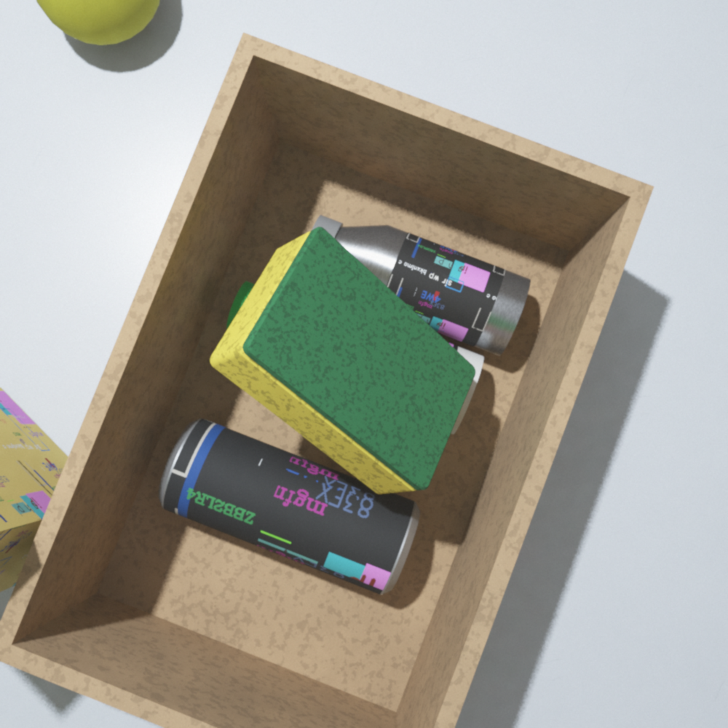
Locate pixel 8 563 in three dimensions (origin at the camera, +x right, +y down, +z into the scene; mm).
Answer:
(-170, 95, 403)

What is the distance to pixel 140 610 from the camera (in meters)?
0.482

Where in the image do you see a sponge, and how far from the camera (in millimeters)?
(346, 364), 371 millimeters

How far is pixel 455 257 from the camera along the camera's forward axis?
0.458m

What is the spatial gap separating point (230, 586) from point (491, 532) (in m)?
0.166

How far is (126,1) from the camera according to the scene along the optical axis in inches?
18.18

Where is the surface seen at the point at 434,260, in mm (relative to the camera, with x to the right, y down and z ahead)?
(38, -55, 453)

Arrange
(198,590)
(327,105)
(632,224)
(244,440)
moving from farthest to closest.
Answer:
(198,590)
(244,440)
(327,105)
(632,224)

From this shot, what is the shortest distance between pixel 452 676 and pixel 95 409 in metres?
0.195

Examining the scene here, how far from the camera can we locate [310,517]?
17.08 inches

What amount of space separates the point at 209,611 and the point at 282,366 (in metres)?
0.200

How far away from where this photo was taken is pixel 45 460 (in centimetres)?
45.5

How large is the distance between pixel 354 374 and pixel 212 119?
0.438 feet

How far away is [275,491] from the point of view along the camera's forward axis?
43.6 centimetres

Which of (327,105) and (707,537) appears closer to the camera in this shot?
(327,105)

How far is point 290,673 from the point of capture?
1.551 ft

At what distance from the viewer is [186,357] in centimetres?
48.1

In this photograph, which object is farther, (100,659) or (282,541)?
(282,541)

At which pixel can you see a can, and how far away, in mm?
(288,505), 434 mm
